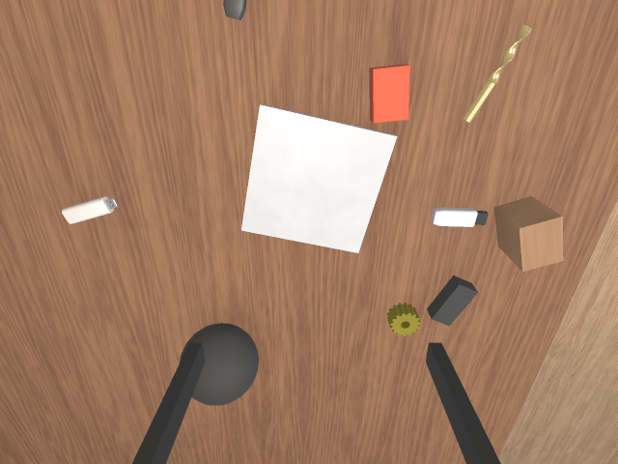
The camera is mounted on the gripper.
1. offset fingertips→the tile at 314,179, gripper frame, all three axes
0.0 cm left, 2.2 cm up and 16.7 cm forward
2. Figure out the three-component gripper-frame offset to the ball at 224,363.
7.6 cm left, 12.7 cm down and 12.2 cm forward
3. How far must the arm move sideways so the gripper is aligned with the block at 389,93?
5.1 cm right
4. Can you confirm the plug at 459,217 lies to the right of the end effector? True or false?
true
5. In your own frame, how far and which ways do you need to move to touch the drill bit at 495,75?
12.7 cm right, 9.7 cm up and 16.4 cm forward
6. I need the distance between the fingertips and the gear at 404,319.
22.0 cm
